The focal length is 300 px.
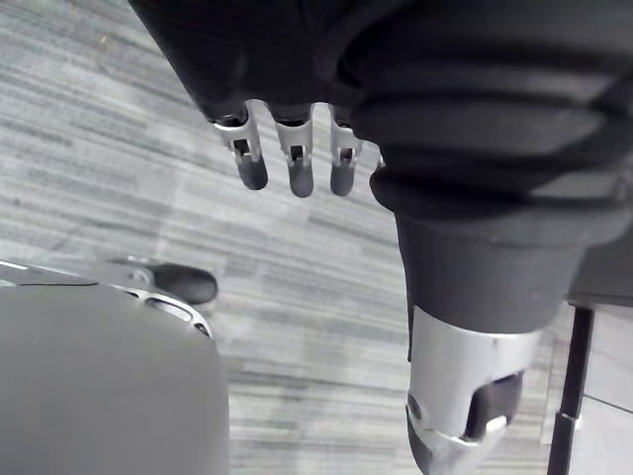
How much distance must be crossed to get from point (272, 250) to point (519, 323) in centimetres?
61.2

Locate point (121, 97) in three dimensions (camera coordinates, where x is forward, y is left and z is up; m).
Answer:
(0.547, 0.375, 0.270)

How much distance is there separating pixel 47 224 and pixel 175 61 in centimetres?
62.2

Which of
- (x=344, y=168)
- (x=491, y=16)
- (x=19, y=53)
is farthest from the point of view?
(x=19, y=53)

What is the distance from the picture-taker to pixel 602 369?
0.841m

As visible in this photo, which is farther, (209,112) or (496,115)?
(209,112)

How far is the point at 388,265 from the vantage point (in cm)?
77.0

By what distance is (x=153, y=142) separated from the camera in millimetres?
566

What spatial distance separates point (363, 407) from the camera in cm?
76.0

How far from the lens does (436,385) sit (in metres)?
0.085

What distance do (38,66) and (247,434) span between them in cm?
80.2

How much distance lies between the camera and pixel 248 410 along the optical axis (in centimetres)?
65.3

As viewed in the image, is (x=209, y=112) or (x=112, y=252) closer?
(x=209, y=112)

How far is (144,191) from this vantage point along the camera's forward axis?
1.849ft

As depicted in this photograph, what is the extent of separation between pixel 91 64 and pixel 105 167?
18.2 centimetres

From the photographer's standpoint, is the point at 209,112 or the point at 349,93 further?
the point at 209,112

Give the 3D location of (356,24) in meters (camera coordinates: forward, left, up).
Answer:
(0.054, -0.005, 0.040)

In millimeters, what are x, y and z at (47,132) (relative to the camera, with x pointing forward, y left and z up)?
(512, 480, 195)

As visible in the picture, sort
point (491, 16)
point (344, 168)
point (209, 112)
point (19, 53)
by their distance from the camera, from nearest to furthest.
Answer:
1. point (491, 16)
2. point (209, 112)
3. point (344, 168)
4. point (19, 53)

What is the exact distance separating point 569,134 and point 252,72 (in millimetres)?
72

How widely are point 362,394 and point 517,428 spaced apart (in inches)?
21.67

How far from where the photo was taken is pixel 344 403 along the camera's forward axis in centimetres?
74.0

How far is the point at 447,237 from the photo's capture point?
0.219ft
